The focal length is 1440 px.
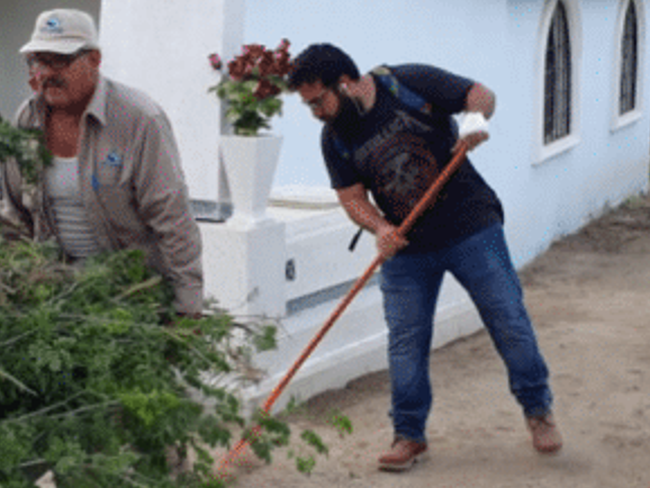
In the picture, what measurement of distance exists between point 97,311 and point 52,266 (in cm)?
31

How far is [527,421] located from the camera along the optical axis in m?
6.03

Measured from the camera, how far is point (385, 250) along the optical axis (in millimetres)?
5424

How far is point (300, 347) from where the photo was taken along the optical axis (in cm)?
686

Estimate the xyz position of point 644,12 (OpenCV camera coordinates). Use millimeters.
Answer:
(3108, -2263, 14337)

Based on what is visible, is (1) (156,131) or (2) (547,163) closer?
(1) (156,131)

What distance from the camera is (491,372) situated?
7444 mm

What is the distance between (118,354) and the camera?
3.43 m

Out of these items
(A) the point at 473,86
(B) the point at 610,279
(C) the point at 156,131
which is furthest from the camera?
(B) the point at 610,279

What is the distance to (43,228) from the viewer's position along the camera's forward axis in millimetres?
4534

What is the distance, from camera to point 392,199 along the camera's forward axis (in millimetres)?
5527

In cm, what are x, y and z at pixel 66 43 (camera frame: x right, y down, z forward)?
(-76, -59, 421)

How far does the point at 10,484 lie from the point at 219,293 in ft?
11.0

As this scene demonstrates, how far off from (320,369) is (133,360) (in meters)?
3.51

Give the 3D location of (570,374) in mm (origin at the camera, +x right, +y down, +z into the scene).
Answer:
(1239, 663, 7398)

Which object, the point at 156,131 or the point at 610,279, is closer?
the point at 156,131

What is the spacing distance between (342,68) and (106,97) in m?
1.18

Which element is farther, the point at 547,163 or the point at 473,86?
the point at 547,163

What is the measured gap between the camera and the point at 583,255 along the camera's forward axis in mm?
11327

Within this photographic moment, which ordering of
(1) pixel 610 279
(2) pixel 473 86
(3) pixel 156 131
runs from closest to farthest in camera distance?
(3) pixel 156 131 → (2) pixel 473 86 → (1) pixel 610 279

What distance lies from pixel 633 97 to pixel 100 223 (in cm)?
1074

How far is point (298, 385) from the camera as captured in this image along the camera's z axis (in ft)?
22.3

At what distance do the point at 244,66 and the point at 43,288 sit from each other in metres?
2.95
